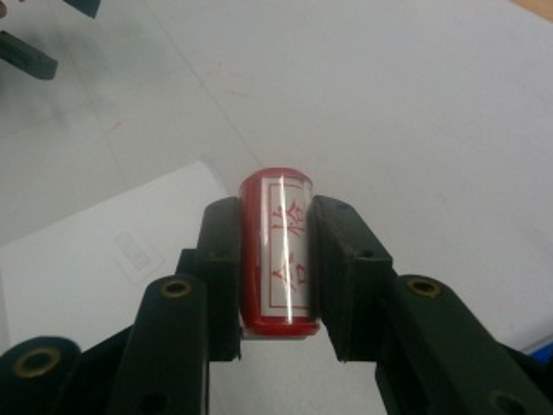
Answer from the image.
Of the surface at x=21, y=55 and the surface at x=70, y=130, the surface at x=70, y=130 is lower.
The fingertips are 4 in off the tabletop.
